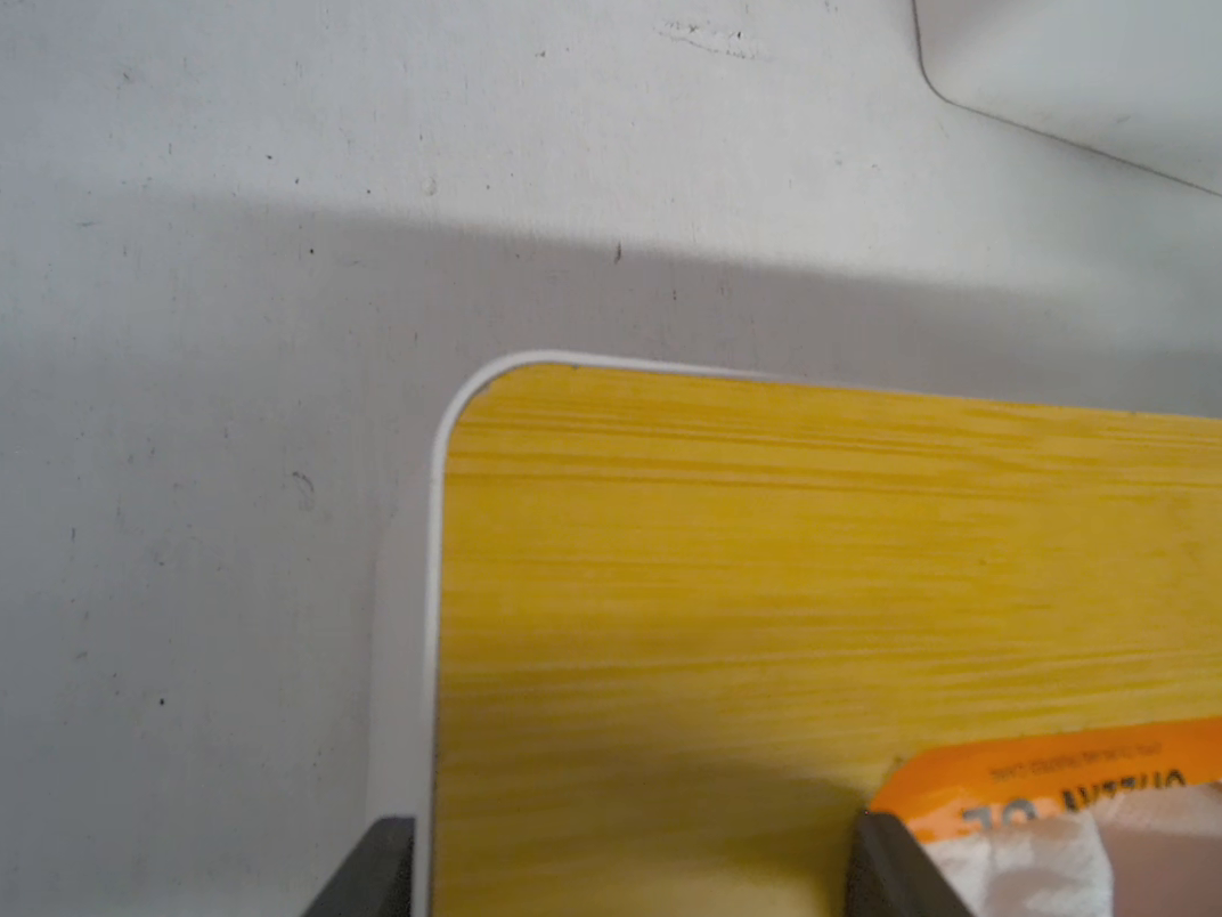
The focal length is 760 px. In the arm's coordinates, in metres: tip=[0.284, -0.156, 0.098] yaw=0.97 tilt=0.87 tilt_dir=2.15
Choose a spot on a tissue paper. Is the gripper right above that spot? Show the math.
Tissue paper: at (1099, 862)
Spot straight below the gripper: (603, 837)
Offset right in the picture: about 0.078 m
Offset up in the picture: about -0.007 m
Picture right, in the arm's axes = (cos(yaw), sin(yaw)) = (cos(0.97), sin(0.97)) = (0.565, 0.825)
Picture up, in the arm's axes = (-sin(yaw), cos(yaw)) = (-0.825, 0.565)
Move = offset right * picture right + offset up * picture up = 0.078 * (0.565, 0.825) + (-0.007) * (-0.825, 0.565) = (0.050, 0.060) m
New position = tip + move = (0.284, -0.156) + (0.050, 0.060) = (0.334, -0.096) m
Distance to move = sqrt(0.050^2 + 0.060^2) = 0.078 m
Lined up (within 0.02 m)? 0.078 >= 0.02, so no
